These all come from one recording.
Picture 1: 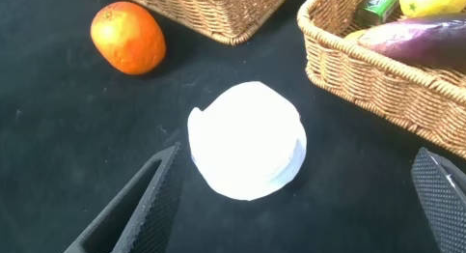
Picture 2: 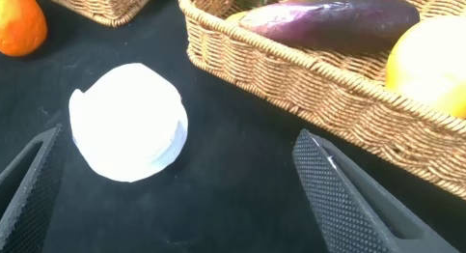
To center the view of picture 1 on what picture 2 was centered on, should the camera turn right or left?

Right.

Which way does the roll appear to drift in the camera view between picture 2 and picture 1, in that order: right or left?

Right.

